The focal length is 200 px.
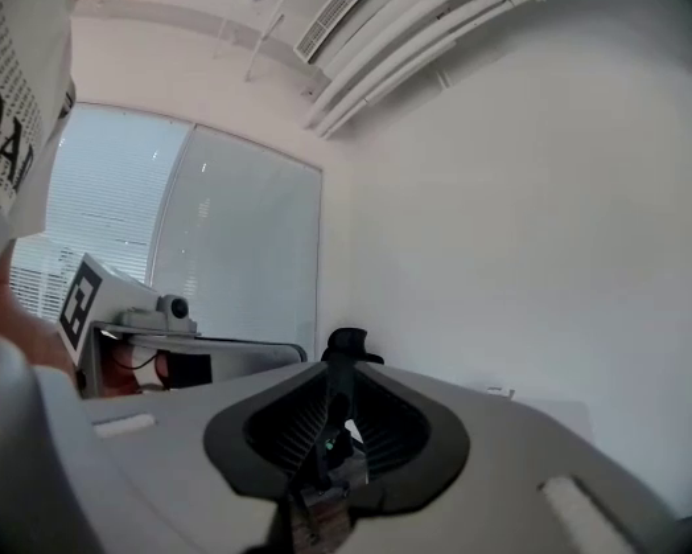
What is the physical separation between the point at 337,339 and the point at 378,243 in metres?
0.761

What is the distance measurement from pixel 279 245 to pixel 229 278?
1.361 ft

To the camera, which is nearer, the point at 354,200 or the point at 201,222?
the point at 201,222

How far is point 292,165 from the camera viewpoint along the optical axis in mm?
1448

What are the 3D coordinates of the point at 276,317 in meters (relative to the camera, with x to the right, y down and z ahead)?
(-0.476, 0.286, 1.320)

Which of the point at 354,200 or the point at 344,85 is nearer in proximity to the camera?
the point at 344,85

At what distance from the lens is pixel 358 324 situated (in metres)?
1.591

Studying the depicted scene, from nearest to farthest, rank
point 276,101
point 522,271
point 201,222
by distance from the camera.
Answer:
point 522,271, point 201,222, point 276,101

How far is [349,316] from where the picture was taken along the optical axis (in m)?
1.675

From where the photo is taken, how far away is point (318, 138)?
162.5 centimetres

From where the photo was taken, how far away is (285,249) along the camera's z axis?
138.9 cm

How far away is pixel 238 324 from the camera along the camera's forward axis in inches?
45.56

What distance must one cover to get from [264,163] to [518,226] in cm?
166.1

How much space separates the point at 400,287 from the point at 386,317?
24.3 centimetres

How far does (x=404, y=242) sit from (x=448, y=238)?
1.001ft

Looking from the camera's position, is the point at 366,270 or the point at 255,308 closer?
the point at 255,308

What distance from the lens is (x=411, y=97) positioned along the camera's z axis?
1235mm

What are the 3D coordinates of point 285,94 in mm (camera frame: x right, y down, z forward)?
(-560, -1733, 1423)

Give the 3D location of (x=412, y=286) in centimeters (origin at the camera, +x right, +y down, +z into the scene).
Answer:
(42.1, 6.0, 123.2)

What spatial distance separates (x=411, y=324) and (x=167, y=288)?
1.487m

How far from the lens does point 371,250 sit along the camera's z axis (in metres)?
1.533

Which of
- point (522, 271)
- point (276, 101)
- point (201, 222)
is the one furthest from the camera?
point (276, 101)

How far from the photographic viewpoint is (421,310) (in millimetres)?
1171
